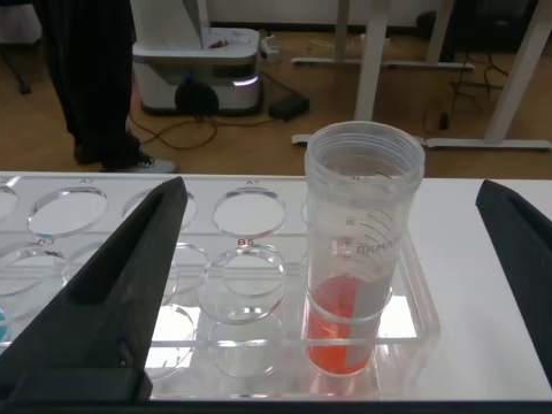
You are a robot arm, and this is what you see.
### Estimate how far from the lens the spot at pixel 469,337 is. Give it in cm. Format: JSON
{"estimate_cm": 17.9}

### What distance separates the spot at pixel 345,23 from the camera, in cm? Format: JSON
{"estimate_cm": 214.4}

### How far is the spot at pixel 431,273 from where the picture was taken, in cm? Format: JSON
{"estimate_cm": 20.8}

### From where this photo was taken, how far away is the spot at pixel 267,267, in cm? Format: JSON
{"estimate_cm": 20.4}

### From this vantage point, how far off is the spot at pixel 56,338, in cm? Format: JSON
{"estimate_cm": 9.2}

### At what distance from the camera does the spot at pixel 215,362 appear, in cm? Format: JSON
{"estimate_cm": 16.9}

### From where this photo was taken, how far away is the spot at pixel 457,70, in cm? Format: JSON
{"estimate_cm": 227.3}

